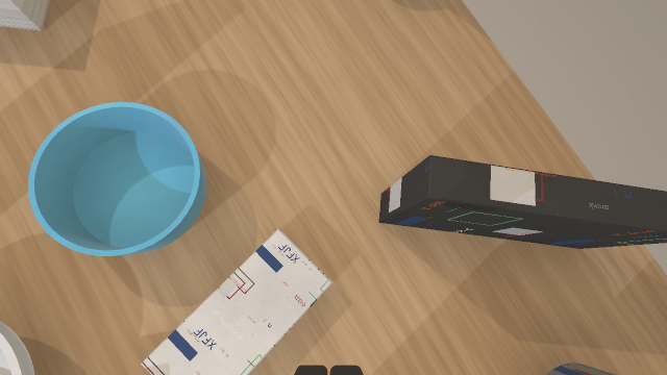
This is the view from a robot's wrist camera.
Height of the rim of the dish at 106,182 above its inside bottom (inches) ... 1.2 inches
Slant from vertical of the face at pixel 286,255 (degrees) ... 90 deg
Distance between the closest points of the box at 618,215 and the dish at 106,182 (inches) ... 4.4 inches
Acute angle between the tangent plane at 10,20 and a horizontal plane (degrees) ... 90 deg
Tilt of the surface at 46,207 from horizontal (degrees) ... 86 deg
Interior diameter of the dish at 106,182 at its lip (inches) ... 3.2 inches
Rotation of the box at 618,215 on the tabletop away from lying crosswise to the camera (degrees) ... 6 deg
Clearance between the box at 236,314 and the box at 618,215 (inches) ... 2.0 inches
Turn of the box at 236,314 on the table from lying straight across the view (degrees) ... 46 deg
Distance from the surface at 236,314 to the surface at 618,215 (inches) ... 7.9 inches
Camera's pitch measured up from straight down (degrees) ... 15 deg
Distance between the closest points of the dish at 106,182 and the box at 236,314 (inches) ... 1.5 inches
